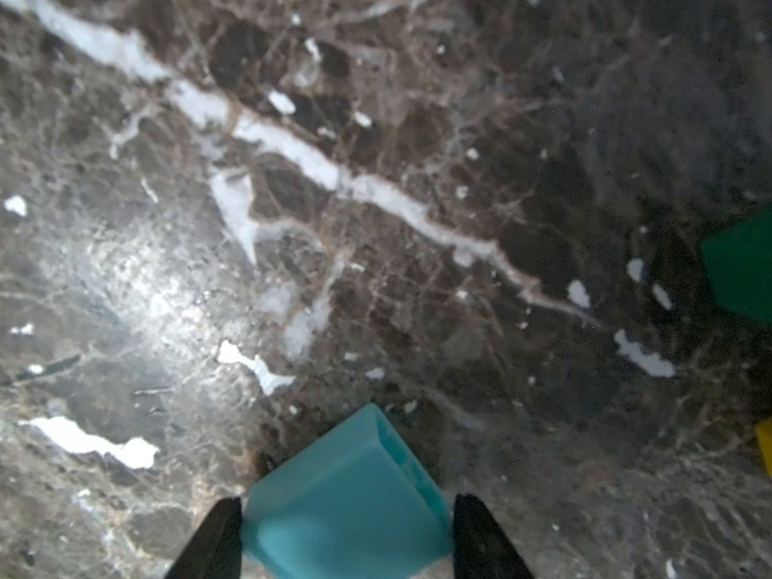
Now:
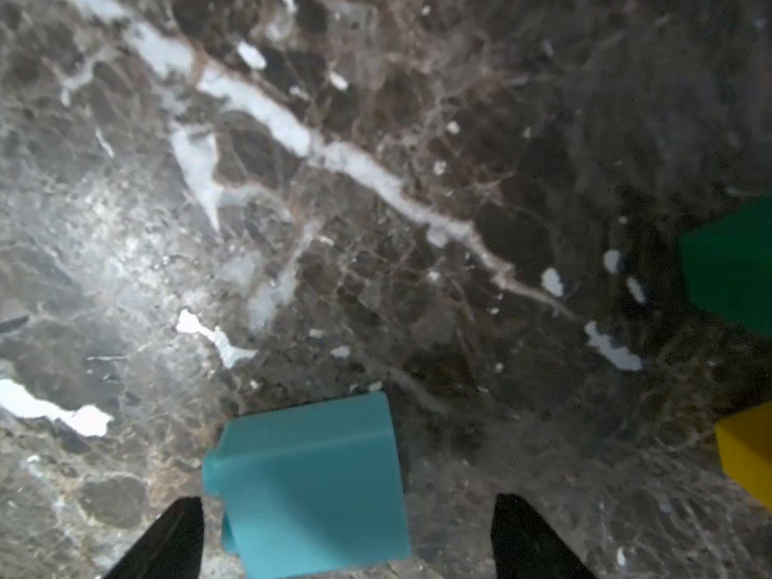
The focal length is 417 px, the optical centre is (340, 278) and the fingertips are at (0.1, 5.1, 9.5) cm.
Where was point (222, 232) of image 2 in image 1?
[259, 265]
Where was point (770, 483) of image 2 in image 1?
out of view
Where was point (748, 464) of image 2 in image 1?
out of view
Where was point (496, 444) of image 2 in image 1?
[534, 457]
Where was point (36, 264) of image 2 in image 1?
[87, 306]
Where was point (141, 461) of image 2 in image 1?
[186, 491]
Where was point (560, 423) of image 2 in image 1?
[597, 434]
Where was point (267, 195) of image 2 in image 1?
[300, 228]
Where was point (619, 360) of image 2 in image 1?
[651, 367]
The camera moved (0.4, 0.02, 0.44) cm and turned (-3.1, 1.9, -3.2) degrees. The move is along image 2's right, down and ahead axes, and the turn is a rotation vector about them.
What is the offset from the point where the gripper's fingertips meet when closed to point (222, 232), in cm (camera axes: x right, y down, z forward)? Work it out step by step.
In image 1: (259, 265)
Lens distortion: small
Corrected for the turn = (259, 265) rotated by (3.1, -1.9, 3.2) degrees = (246, 237)
Shift in x = 246 - 222 = 24 px
Pixels from centre = 246 - 340 = -94 px
Depth = (focal length * move right - pixels from centre * move ahead) / shift = (417 * 0.4 - (-94) * 0.44) / 24 = (166.8 - (-41.36)) / 24 = 208.16 / 24 = 8.7 cm
Right of the camera = (x - centre x) * depth / focal length = (222 - 340) * 8.7 / 417 = -2.5 cm
Down from the camera = (y - centre y) * depth / focal length = (232 - 278) * 8.7 / 417 = -1.0 cm
Offset = (right, down, depth) - fingertips = (-2.5, -1.0, 8.7) - (0.1, 5.1, 9.5) = (-2.6, -6.1, -0.8) cm
Between the fingers? no
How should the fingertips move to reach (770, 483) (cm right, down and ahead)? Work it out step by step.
In image 1: out of view, so can't triangulate
Depth by eye ~ 9.3 cm
Right of the camera ~ 9.6 cm
Down from the camera ~ 4.3 cm
Offset = (right, down, depth) - fingertips = (9.6, 4.3, 9.3) - (0.1, 5.1, 9.5) = (9.5, -0.8, -0.2) cm
Between the fingers? no
